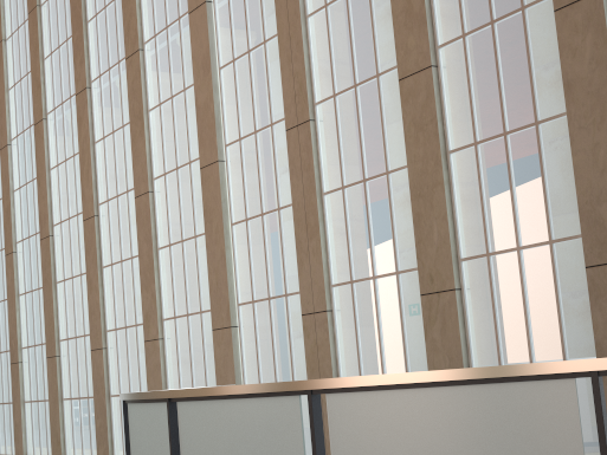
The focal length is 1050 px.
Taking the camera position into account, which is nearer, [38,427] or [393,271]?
[393,271]

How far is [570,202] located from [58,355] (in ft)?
61.8

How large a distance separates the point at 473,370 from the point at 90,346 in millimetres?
21092

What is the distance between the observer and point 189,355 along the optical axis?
2314cm

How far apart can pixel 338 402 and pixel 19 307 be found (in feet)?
84.3

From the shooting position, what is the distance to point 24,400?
32.0 m

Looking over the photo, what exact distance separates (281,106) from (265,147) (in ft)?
3.00

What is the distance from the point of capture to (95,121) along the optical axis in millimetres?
27648

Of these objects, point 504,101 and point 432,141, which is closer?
point 504,101

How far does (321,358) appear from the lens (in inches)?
742

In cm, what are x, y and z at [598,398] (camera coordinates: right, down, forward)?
(195, 115, 715)

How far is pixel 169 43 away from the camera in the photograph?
24.1 meters

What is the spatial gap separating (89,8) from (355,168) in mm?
12751

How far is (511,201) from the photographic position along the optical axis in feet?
50.2

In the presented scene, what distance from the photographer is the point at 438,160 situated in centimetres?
1640

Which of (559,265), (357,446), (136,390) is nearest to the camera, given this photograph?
(357,446)

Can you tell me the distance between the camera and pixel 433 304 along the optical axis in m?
16.4

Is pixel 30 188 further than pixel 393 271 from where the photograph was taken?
Yes

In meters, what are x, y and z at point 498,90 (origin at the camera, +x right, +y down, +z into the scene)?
(2.81, -1.99, 15.54)

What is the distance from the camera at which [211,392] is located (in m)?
9.67

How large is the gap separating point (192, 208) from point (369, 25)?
6941 millimetres

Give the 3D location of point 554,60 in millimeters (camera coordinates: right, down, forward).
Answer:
(3415, -2281, 14735)

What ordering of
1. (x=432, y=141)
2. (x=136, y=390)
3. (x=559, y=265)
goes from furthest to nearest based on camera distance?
(x=136, y=390) > (x=432, y=141) > (x=559, y=265)
